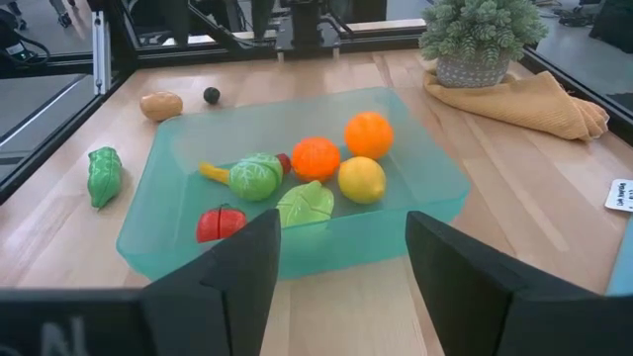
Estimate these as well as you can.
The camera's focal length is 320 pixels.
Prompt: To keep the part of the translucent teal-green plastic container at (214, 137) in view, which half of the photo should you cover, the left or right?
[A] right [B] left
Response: [A] right

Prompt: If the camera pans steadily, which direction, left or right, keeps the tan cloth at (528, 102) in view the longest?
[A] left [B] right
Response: [B] right

